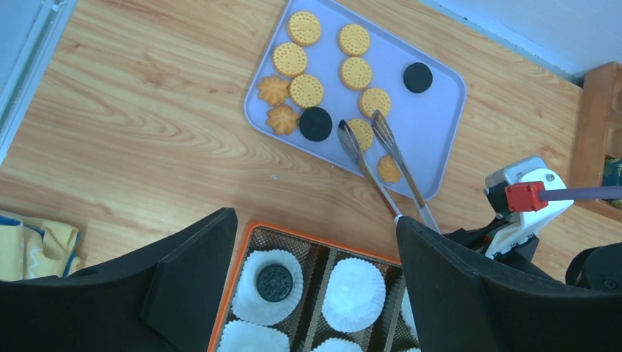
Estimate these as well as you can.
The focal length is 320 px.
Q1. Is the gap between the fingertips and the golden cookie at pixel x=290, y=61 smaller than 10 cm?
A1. No

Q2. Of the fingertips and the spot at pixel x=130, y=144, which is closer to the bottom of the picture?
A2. The fingertips

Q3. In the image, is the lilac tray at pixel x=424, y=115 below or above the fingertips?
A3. Above

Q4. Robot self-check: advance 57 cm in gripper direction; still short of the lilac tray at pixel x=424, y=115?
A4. No

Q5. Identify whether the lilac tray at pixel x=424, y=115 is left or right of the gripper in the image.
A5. right

